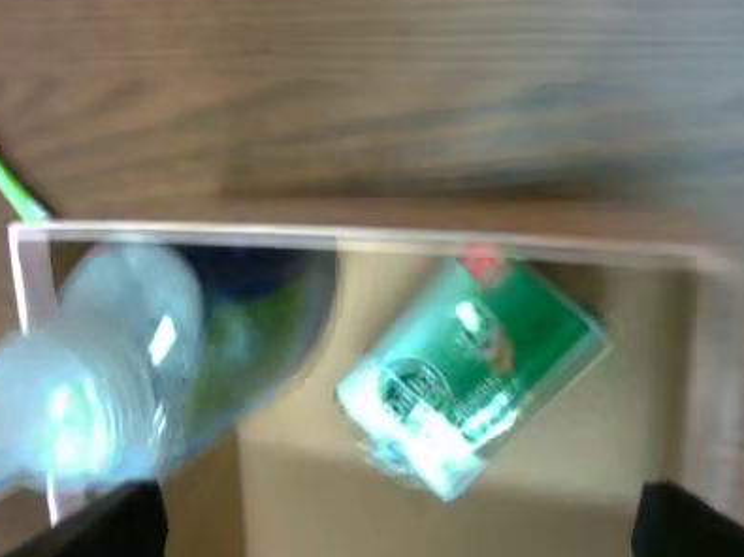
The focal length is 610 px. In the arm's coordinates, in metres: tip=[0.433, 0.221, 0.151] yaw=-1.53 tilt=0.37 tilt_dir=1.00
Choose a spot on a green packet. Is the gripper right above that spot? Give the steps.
Green packet: at (494, 339)
Where the gripper would land: (502, 322)
Offset right in the image ≈ -0.002 m
Offset up in the image ≈ -0.006 m
Image right, in the arm's axes = (cos(yaw), sin(yaw)) = (cos(-1.53), sin(-1.53)) = (0.041, -0.999)
Image up, in the arm's axes = (-sin(yaw), cos(yaw)) = (0.999, 0.041)
Move = offset right × image right + offset up × image up = -0.002 × (0.041, -0.999) + (-0.006) × (0.999, 0.041) = (-0.006, 0.002) m
Target = tip + move = (0.433, 0.221) + (-0.006, 0.002) = (0.427, 0.223) m
Distance to move = √((-0.006)² + 0.002²) = 0.006 m
Lined up (within 0.02 m)? 0.006 < 0.02, so yes
